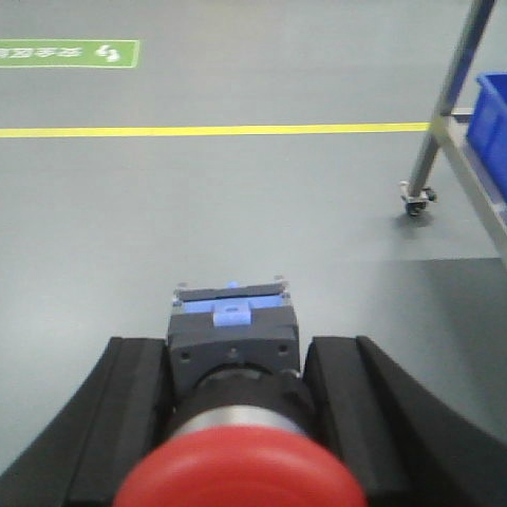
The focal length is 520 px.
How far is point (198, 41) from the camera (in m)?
2.551
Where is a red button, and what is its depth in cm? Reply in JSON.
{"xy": [224, 465], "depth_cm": 7.4}
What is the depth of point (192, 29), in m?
2.652
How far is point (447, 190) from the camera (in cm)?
181.0
